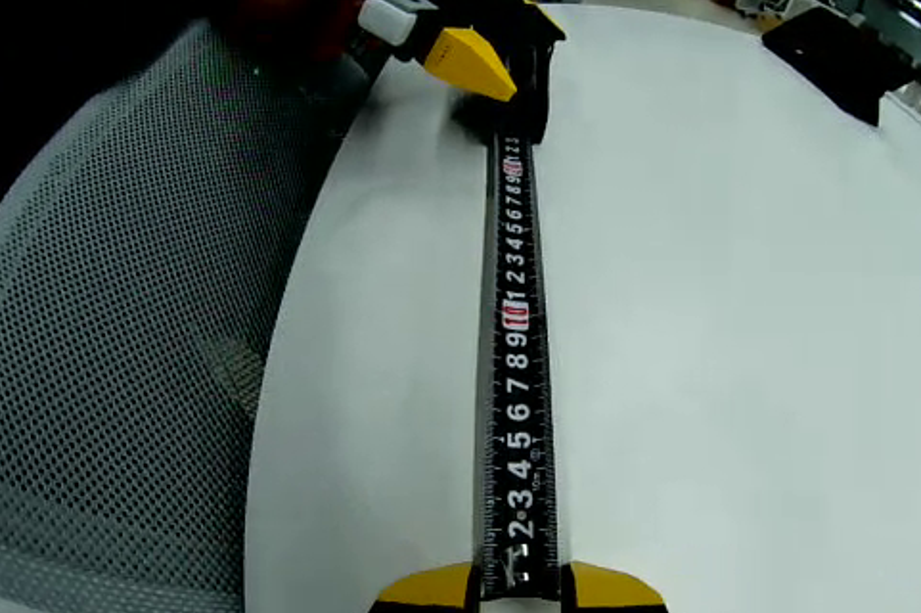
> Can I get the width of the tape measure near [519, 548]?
Around 2.2 centimetres
